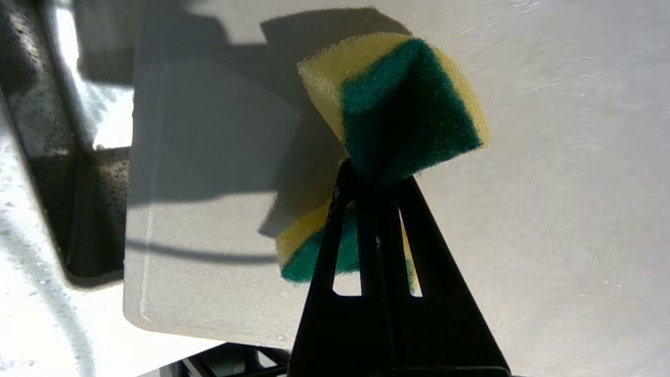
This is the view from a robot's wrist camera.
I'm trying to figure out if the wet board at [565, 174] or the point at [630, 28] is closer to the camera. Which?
point at [630, 28]
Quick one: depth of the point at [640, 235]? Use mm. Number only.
209
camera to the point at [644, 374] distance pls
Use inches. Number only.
11.3
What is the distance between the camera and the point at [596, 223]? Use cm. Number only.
20.2
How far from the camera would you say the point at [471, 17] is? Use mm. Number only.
141
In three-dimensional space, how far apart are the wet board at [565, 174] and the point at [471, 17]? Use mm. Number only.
88
